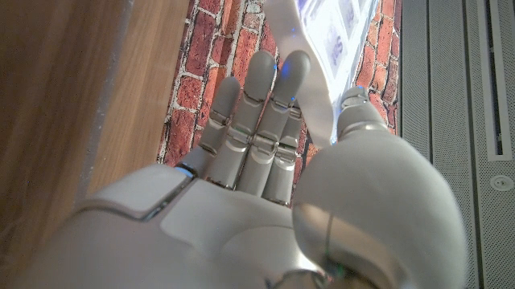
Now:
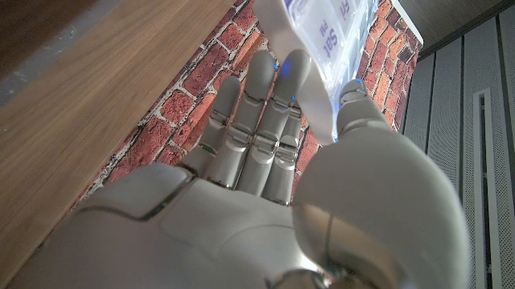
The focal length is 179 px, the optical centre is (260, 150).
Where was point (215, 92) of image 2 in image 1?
[216, 65]
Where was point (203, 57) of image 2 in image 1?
[193, 32]
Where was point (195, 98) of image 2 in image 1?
[202, 77]
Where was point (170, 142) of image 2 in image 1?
[197, 127]
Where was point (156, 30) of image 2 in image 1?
[155, 23]
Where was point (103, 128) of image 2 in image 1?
[147, 134]
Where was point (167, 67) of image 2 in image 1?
[170, 57]
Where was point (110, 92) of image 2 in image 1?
[144, 100]
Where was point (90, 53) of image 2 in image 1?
[126, 71]
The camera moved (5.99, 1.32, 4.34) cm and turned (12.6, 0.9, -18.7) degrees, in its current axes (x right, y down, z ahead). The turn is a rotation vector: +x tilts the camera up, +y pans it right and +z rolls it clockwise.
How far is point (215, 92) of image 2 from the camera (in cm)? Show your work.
Same point in image 1: (216, 65)
Lens distortion: small, but non-square pixels can throw off triangulation
Depth by eye ≈ 53.9 cm
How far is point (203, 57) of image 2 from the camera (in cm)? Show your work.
Same point in image 1: (193, 32)
Lens distortion: small, but non-square pixels can throw off triangulation
Depth by eye ≈ 54.2 cm
